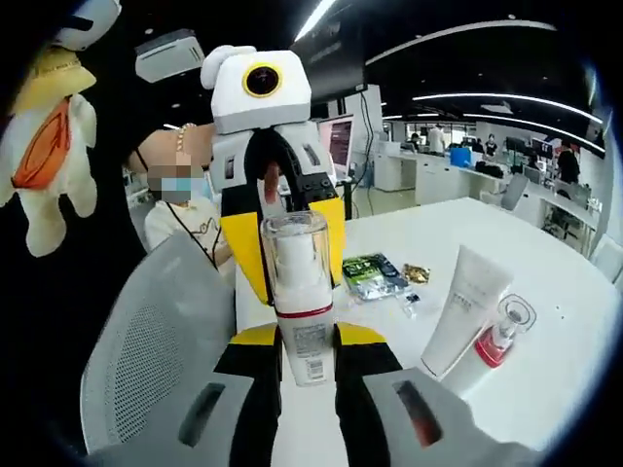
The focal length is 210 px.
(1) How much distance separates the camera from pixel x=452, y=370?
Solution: 0.140 m
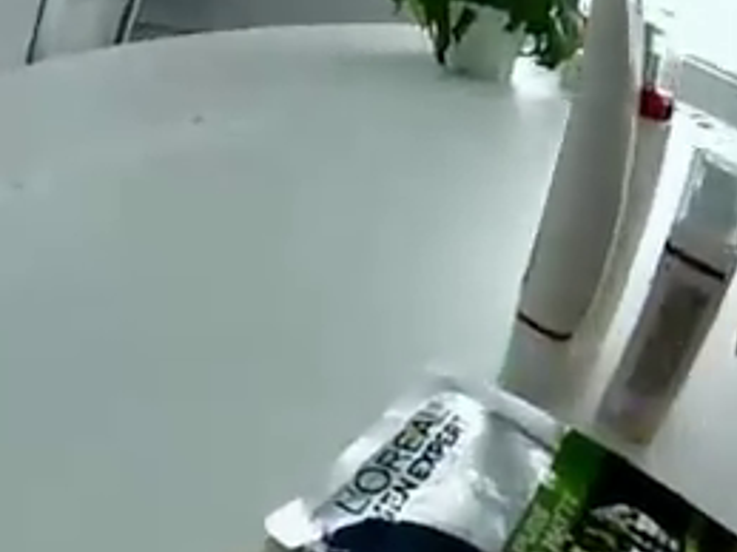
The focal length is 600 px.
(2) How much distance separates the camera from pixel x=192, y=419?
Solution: 0.207 m
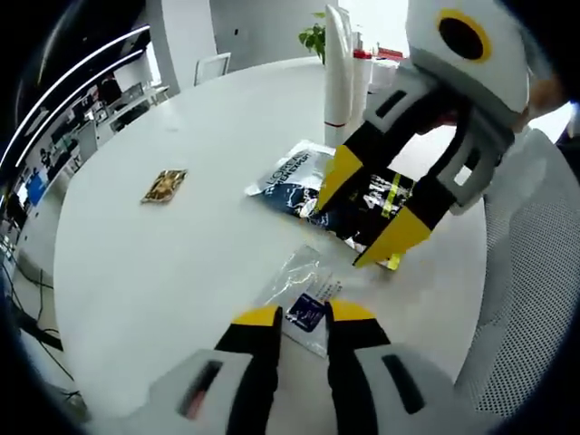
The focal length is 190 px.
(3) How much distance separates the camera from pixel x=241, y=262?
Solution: 0.149 m
